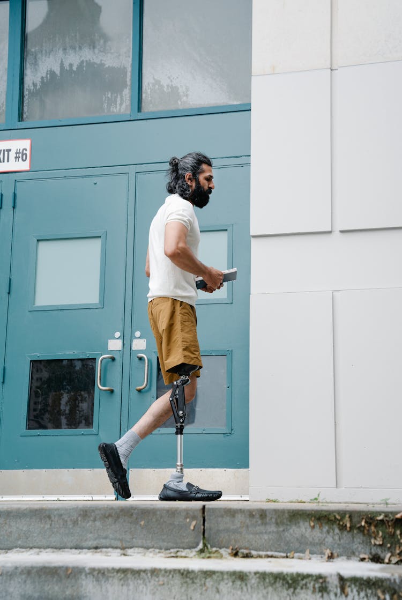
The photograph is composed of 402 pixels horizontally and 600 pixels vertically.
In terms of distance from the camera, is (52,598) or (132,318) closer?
(52,598)

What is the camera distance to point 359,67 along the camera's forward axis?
170 inches

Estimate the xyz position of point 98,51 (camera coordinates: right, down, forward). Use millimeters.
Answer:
(-782, -1906, 6051)

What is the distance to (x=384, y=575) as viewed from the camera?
2.91m

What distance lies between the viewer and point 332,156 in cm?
429

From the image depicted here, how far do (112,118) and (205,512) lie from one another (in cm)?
343

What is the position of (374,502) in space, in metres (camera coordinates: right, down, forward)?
(0.84, 0.98, 3.84)

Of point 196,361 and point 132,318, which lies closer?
point 196,361

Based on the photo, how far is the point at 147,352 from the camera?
540 centimetres

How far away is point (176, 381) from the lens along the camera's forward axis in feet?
13.3

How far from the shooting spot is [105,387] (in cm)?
537

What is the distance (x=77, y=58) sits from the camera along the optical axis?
6090 millimetres

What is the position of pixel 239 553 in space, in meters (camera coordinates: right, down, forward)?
(0.16, 1.05, 3.27)

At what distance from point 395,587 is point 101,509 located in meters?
1.26

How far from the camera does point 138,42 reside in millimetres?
5902

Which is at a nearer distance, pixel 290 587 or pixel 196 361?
pixel 290 587

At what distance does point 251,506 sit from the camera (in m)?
3.35

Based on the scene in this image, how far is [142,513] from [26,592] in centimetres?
56

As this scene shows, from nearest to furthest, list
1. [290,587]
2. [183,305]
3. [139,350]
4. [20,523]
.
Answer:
[290,587] → [20,523] → [183,305] → [139,350]

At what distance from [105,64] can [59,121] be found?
0.58 meters

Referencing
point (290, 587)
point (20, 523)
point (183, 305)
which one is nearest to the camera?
point (290, 587)

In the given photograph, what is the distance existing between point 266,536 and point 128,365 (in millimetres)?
2317

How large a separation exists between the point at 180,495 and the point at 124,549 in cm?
61
